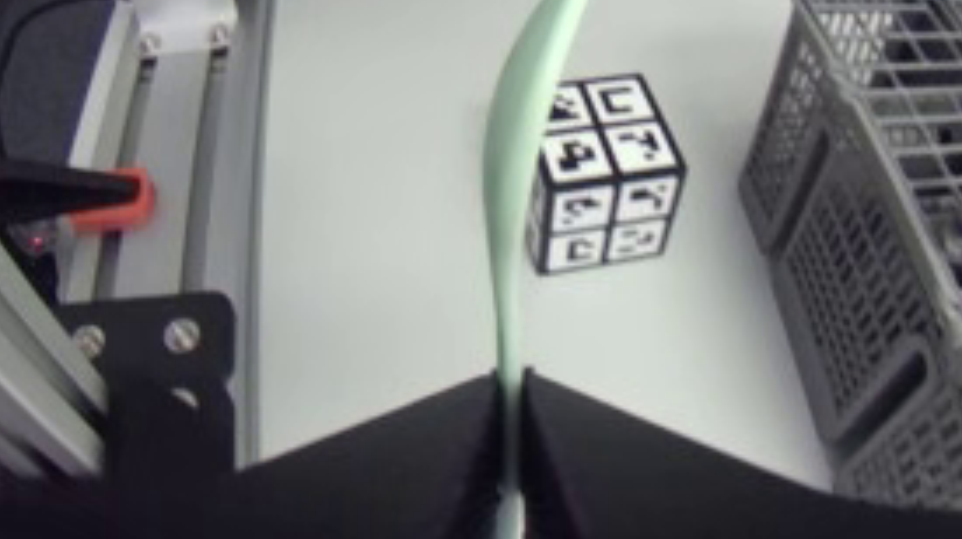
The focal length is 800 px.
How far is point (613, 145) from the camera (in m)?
0.327
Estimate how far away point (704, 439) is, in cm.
30.7
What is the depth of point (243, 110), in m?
0.371
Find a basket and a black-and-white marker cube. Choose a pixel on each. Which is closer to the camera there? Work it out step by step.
Basket: pixel (928, 85), depth ~ 28.8 cm
Black-and-white marker cube: pixel (610, 166), depth ~ 32.0 cm
Comparison: 28.8 < 32.0
Closer to the camera: basket
